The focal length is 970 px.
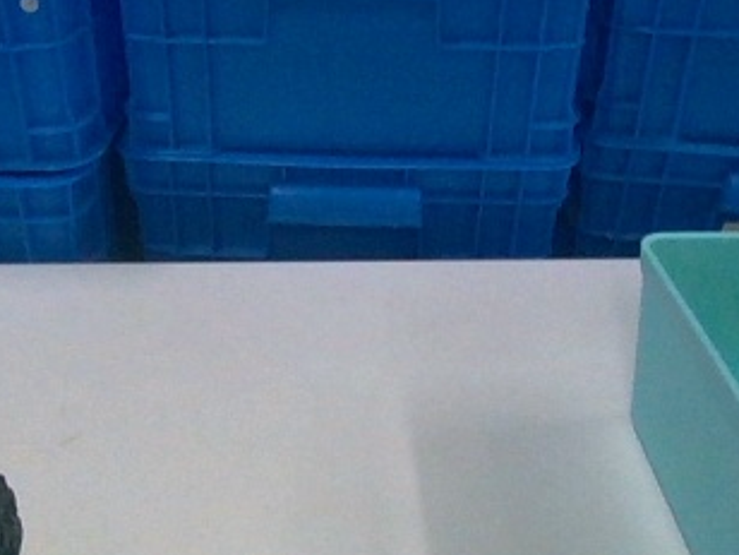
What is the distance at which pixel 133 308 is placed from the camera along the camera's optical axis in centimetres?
57.8

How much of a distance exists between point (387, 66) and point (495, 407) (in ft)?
0.772

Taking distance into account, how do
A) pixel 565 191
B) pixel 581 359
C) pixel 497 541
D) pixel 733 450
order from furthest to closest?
pixel 565 191 > pixel 581 359 > pixel 497 541 > pixel 733 450

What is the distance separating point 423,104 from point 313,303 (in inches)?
6.00

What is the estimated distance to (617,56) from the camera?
2.170 ft

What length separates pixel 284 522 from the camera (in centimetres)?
43.5

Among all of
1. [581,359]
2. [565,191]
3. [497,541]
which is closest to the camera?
[497,541]

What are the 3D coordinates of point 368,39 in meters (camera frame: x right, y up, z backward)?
(-0.001, 0.149, -0.607)

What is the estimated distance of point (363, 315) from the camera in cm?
57.9

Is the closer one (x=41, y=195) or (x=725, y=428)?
(x=725, y=428)

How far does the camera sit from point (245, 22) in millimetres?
600

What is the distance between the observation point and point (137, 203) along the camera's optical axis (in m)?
0.670

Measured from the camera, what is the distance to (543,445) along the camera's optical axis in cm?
48.1

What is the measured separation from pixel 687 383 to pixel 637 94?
0.318 meters

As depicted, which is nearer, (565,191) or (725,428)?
(725,428)

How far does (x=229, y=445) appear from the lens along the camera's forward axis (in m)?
0.480

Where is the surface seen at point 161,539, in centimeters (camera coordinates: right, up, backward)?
(-9.1, -11.5, -42.5)

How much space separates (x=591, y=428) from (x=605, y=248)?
0.866 ft

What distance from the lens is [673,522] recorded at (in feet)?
1.433

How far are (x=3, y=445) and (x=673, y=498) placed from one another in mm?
320

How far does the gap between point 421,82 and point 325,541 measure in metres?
0.316

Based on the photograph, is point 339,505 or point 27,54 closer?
point 339,505

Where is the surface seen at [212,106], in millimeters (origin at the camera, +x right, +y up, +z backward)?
(-102, 111, -631)
